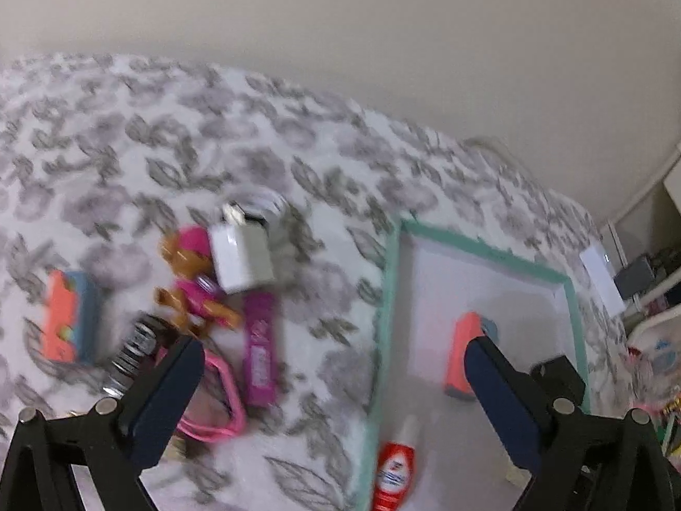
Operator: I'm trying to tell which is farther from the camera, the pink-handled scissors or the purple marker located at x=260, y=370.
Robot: The purple marker
